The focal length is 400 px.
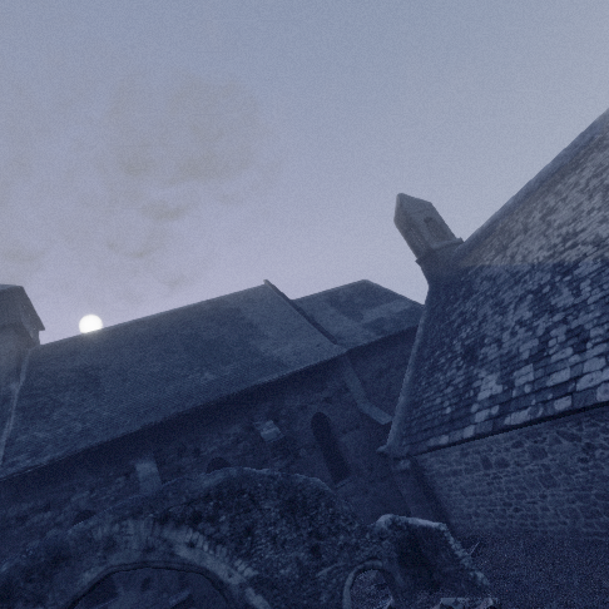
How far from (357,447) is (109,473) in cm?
906

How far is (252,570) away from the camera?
9.59 meters

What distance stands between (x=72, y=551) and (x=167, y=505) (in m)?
2.12

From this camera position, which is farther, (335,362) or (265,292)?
(265,292)

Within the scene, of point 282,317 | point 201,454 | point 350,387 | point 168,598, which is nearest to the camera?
point 168,598

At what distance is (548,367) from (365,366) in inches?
369

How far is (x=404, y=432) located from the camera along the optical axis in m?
15.0

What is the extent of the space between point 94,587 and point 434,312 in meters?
14.3

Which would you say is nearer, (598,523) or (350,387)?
(598,523)

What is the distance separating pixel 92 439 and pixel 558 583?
12935 millimetres

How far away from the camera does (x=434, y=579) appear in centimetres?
1026

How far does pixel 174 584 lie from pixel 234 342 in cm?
919

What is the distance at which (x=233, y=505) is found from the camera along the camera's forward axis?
10020 millimetres

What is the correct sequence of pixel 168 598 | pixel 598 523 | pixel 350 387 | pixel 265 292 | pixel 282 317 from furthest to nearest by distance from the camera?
1. pixel 265 292
2. pixel 282 317
3. pixel 350 387
4. pixel 168 598
5. pixel 598 523

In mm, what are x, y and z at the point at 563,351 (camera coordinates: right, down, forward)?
(5719, 1012, 9449)

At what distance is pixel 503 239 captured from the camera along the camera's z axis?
47.5 feet

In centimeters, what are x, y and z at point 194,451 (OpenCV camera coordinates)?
(-397, 522, 1447)

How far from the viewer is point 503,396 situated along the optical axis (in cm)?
1071

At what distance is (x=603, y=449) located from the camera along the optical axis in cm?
846

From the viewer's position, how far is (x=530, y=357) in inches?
409

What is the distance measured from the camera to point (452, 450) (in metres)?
12.3

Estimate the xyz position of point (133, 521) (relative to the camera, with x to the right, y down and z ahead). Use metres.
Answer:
(-3.99, 5.00, 9.39)

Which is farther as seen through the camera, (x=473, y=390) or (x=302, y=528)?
(x=473, y=390)
